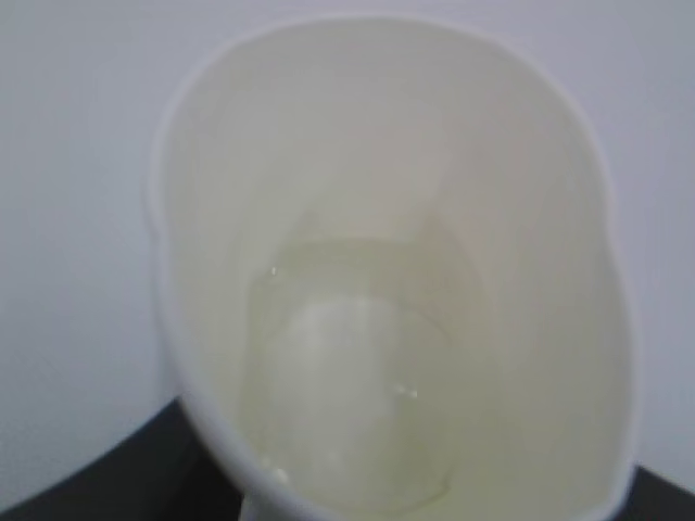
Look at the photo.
How much distance separates the camera from pixel (90, 152)?
[A] 0.223 metres
[B] 0.450 metres
[C] 0.111 metres

A

Please report the distance between the lens and pixel (118, 306).
[A] 0.171 metres
[B] 0.240 metres

A

nearer the camera? pixel (692, 215) or pixel (631, 110)
[A] pixel (692, 215)
[B] pixel (631, 110)

A

In this picture, how far from the camera is pixel (101, 86)?
[A] 0.260 metres
[B] 0.174 metres
[C] 0.390 metres

A

